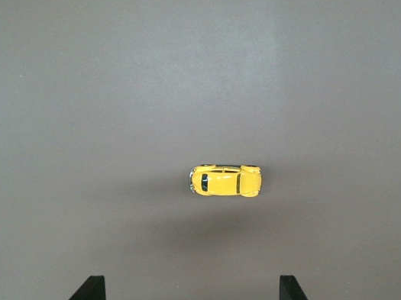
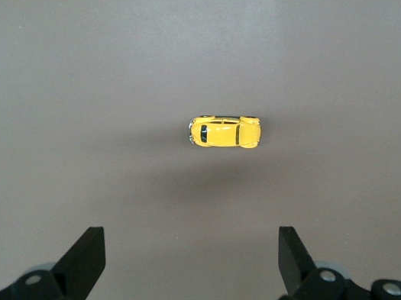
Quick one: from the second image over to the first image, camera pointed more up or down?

up

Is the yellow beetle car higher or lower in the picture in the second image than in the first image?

higher

